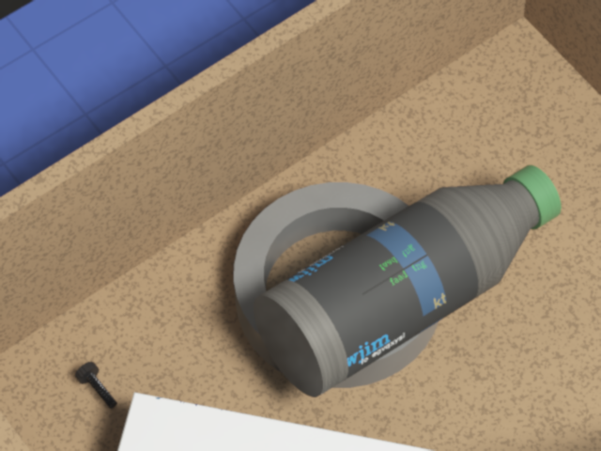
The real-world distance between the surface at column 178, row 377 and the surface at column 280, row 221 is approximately 9 centimeters.
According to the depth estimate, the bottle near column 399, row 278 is 114 centimeters from the camera.
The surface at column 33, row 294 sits 119 centimeters from the camera.
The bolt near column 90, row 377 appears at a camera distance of 120 centimeters.
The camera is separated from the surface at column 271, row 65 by 117 centimeters.
